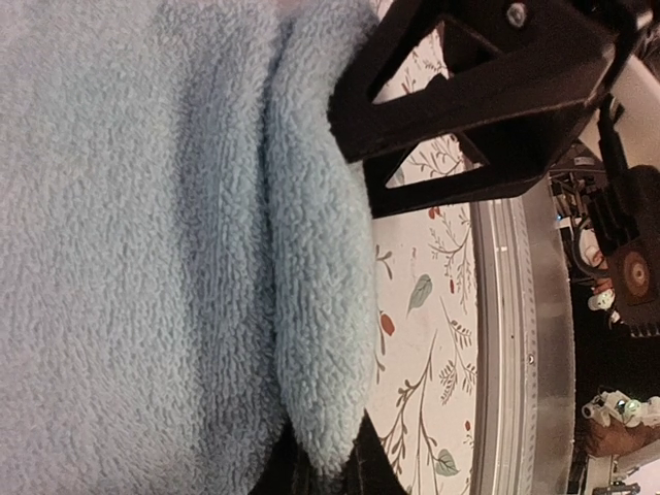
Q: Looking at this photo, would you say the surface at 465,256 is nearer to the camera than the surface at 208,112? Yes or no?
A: No
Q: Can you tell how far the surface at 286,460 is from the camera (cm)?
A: 6.5
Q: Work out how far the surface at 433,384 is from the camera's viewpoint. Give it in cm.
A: 16.2
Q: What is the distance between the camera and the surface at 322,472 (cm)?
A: 7.1
